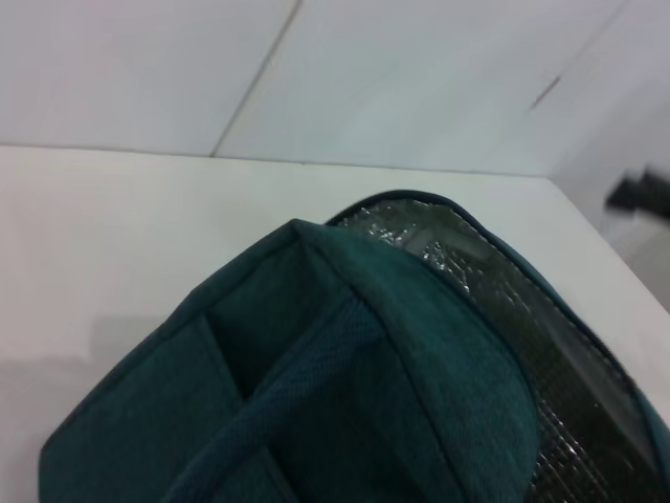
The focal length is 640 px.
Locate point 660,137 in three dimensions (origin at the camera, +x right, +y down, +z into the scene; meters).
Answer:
(0.551, -0.195, 1.072)

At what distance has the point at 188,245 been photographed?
43.4 centimetres

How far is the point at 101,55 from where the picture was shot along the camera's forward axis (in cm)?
38.1

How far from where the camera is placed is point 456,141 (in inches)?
27.66

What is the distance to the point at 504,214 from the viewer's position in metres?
0.771

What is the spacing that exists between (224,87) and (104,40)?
3.89 inches

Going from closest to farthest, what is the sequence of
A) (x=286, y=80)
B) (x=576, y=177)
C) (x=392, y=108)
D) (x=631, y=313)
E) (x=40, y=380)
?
(x=40, y=380) → (x=286, y=80) → (x=392, y=108) → (x=631, y=313) → (x=576, y=177)

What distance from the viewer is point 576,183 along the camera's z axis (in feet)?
3.398

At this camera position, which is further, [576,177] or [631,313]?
[576,177]

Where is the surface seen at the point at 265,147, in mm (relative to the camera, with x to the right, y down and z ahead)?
(-53, -90, 536)

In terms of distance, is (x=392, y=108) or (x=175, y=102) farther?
(x=392, y=108)

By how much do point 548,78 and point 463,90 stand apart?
0.422 ft

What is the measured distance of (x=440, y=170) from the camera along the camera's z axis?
2.441ft

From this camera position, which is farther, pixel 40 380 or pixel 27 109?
pixel 27 109

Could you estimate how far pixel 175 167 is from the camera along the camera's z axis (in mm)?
481

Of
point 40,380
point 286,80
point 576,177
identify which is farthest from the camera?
point 576,177

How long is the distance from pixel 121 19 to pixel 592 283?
2.058 feet

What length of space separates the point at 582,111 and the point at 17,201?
0.679 m

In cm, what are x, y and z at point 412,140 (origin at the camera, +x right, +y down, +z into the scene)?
(8.6, -11.6, 65.1)

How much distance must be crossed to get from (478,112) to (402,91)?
136 millimetres

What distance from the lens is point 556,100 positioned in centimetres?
74.3

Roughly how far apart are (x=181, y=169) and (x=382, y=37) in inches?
7.29

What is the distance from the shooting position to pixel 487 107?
0.673 meters
